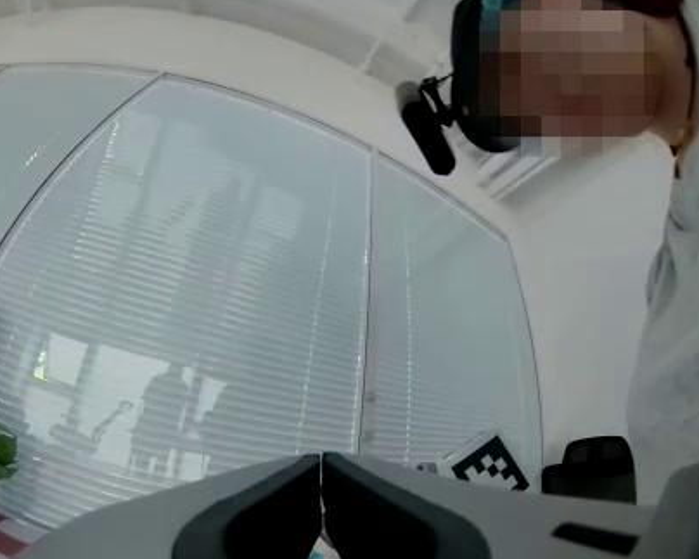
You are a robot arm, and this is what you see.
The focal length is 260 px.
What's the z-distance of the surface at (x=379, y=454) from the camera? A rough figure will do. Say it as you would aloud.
six hundred twenty-two millimetres
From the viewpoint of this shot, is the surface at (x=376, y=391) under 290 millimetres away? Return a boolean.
false
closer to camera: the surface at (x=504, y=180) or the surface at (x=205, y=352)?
the surface at (x=205, y=352)
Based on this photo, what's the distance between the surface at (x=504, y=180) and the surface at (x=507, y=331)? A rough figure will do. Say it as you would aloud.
one thousand one hundred ninety-six millimetres
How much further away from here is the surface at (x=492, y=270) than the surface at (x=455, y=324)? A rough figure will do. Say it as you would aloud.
three hundred seventy-six millimetres
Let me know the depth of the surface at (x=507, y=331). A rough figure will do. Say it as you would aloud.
one thousand two hundred thirty-one millimetres
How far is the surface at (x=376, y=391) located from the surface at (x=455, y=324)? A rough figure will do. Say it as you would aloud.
five hundred three millimetres
